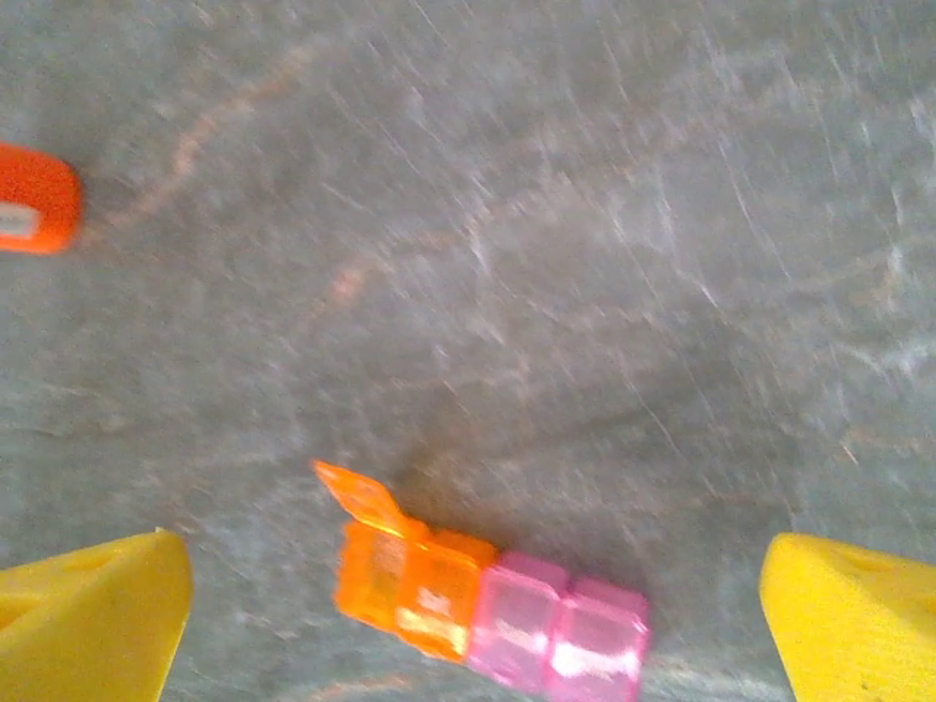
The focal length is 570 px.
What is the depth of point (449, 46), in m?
0.23
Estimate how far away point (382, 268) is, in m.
0.24
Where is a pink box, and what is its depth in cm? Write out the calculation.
Location: (521, 588)
Edge pixels: (475, 611), (552, 630)
Size in the image = sqrt((552 - 475)^2 + (630 - 611)^2) = 79 px
True size: about 2.7 cm
Depth = focal length * true size / size in the image = 570 * 2.7 / 79 = 19.5 cm
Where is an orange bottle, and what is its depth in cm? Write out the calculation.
Location: (40, 190)
Edge pixels: (40, 152), (40, 253)
Size in the image = 253 - 152 = 101 px
True size: about 5.1 cm
Depth = focal length * true size / size in the image = 570 * 5.1 / 101 = 28.8 cm
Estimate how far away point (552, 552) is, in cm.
21.4
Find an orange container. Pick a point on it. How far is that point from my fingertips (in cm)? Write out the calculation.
Where the fingertips would meet: at (476, 561), depth: about 9.3 cm
Orange container: at (407, 578), depth: about 21.1 cm
Forward = object depth - fingertip depth = 21.1 - 9.3 = 11.8 cm
Right of the fingertips: about -2.5 cm
Down from the fingertips: about 5.1 cm
Straight-line distance = sqrt(forward^2 + right^2 + down^2) = sqrt(11.8^2 + (-2.5)^2 + 5.1^2) = 13.1 cm
